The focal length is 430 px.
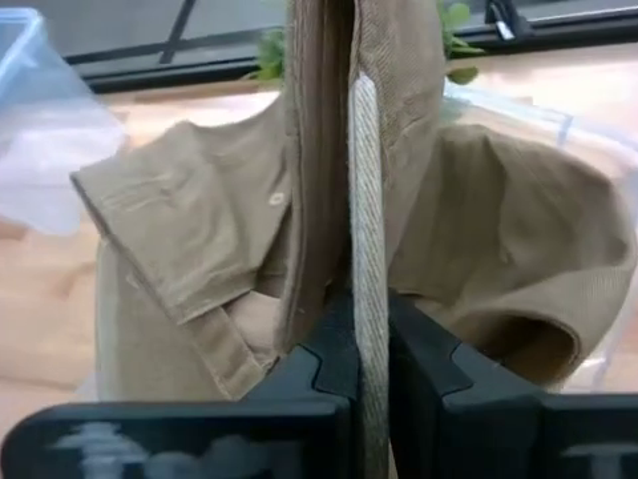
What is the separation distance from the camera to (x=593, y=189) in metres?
0.18

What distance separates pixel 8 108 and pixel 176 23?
26.8cm

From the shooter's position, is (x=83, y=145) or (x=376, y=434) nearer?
(x=376, y=434)

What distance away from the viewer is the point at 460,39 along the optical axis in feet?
1.34

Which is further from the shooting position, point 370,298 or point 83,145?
point 83,145

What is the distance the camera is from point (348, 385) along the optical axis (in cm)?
6.1

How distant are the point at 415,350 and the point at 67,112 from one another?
18.66 inches

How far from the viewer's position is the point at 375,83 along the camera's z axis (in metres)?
0.08

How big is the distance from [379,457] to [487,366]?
2.4 centimetres

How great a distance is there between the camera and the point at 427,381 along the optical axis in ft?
0.21

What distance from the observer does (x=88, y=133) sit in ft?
1.53

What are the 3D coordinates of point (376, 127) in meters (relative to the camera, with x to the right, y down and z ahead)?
(0.011, -0.021, 0.079)

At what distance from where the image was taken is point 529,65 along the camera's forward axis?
0.40 m

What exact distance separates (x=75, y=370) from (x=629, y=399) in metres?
0.46

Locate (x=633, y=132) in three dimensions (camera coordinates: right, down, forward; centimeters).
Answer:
(25.7, -8.7, 34.2)

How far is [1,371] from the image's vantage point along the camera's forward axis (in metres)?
0.42

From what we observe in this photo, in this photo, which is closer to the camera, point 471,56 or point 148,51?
point 471,56
